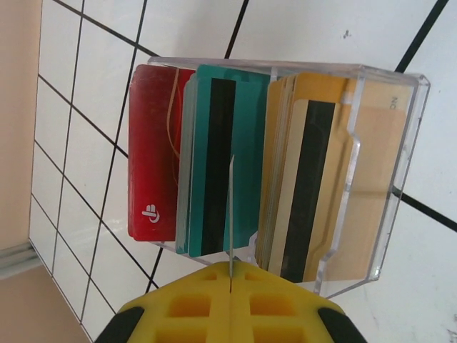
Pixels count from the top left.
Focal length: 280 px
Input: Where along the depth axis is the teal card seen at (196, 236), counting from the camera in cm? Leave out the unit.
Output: 13.7
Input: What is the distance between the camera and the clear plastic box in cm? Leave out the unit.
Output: 13.5
